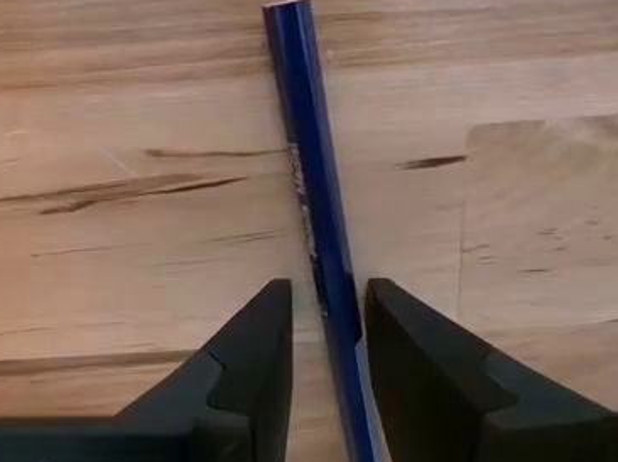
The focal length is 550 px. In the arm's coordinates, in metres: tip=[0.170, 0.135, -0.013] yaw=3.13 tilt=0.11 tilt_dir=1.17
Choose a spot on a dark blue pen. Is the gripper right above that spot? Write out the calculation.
Dark blue pen: pixel (308, 176)
Where the gripper would land: (337, 302)
Offset right in the picture ≈ -0.006 m
Offset up in the picture ≈ 0.028 m
Picture right, in the arm's axes = (cos(yaw), sin(yaw)) = (cos(3.13), sin(3.13)) = (-1.000, 0.012)
Picture up, in the arm's axes = (-sin(yaw), cos(yaw)) = (-0.012, -1.000)
Move = offset right × picture right + offset up × picture up = -0.006 × (-1.000, 0.012) + 0.028 × (-0.012, -1.000) = (0.006, -0.028) m
New position = tip + move = (0.170, 0.135) + (0.006, -0.028) = (0.176, 0.107) m
Distance to move = √(0.006² + (-0.028)²) = 0.029 m
Lined up (within 0.02 m)? 0.029 ≥ 0.02, so no
